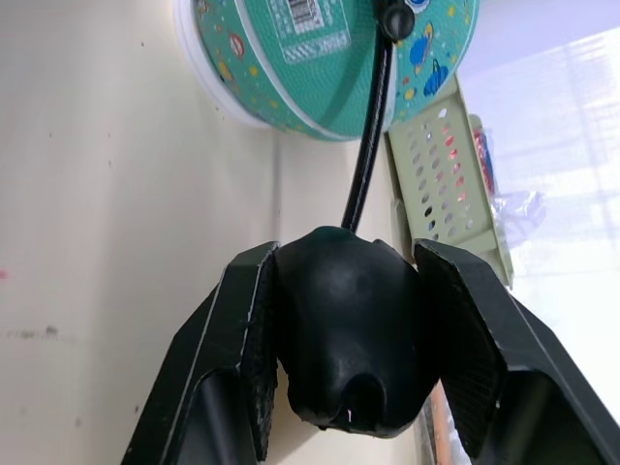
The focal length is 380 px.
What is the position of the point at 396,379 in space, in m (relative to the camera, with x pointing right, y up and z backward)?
(0.017, -0.029, -0.071)

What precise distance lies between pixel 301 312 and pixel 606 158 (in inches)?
31.98

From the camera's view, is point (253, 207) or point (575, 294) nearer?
point (253, 207)

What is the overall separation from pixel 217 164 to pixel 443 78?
14.7cm

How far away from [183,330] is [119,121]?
150 millimetres

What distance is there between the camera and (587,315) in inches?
24.19

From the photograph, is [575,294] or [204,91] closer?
[204,91]

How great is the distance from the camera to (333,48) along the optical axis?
0.182 m

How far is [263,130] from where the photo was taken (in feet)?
0.924

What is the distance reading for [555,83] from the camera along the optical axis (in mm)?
738

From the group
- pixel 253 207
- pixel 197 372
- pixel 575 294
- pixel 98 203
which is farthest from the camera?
pixel 575 294

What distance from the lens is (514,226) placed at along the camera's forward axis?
0.696 m

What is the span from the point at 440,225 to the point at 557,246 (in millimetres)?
331

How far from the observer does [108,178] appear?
0.168 metres

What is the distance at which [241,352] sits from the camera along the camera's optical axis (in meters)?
0.059

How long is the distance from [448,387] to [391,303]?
0.066 ft

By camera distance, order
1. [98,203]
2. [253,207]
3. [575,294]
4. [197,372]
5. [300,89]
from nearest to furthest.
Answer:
[197,372] → [98,203] → [300,89] → [253,207] → [575,294]

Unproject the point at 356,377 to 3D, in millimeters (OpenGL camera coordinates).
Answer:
(9, -27, -68)

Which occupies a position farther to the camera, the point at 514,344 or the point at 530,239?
the point at 530,239

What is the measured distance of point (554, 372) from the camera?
0.056 m

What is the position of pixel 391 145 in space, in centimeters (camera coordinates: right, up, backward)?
(11.4, 11.4, -51.5)

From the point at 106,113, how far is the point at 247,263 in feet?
0.451

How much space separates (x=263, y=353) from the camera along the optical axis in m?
0.071
